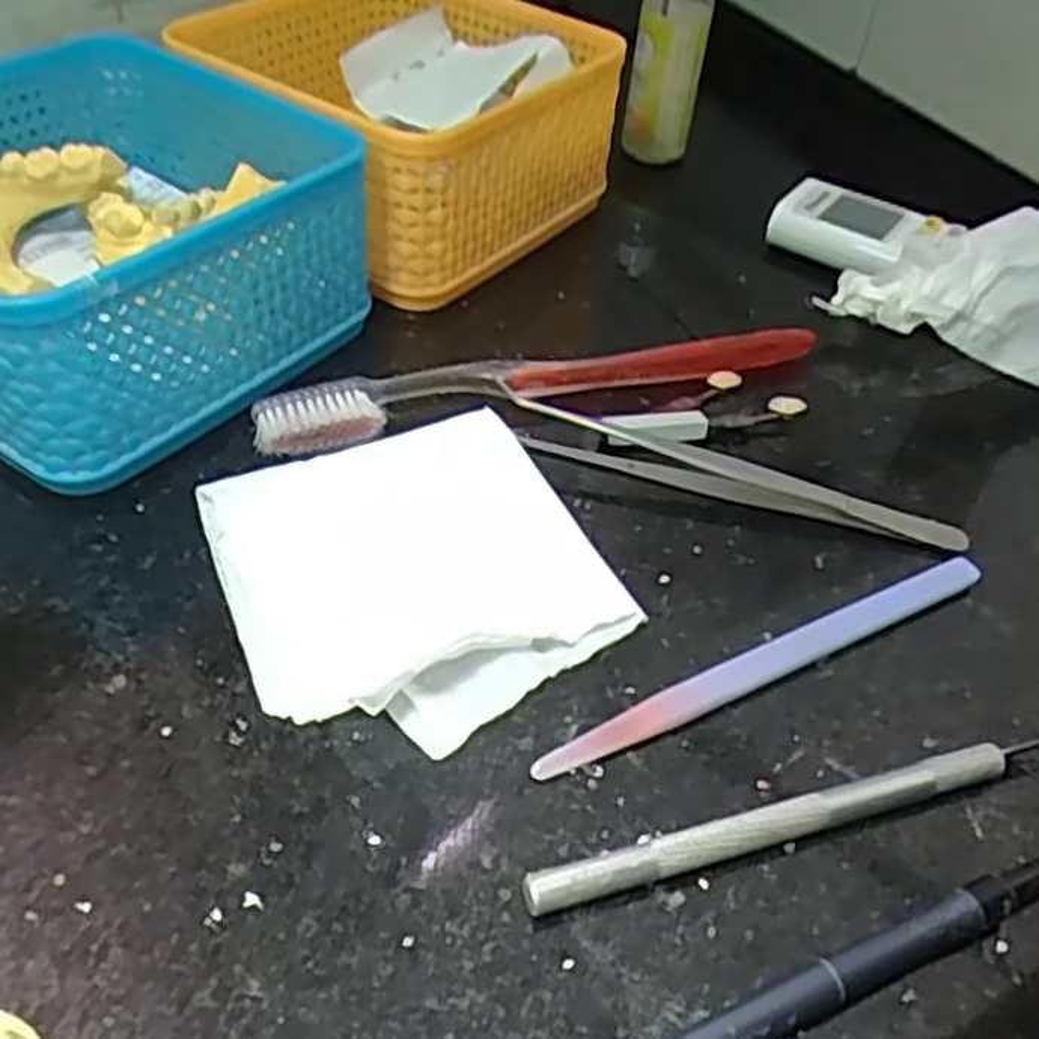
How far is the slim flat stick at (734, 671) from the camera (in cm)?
25.3
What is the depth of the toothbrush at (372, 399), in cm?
31.9
